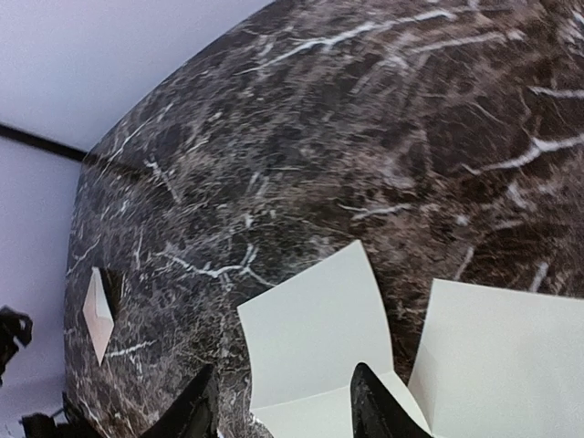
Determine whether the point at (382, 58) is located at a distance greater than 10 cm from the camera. yes
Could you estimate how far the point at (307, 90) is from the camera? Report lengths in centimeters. The point at (307, 90) sits about 30.0 cm away.
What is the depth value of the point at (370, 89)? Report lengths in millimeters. The depth is 254 mm.
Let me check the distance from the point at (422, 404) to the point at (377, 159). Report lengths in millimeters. Somewhere around 187 mm.
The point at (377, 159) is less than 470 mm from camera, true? yes
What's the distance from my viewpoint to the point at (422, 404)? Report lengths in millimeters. Around 174 mm.
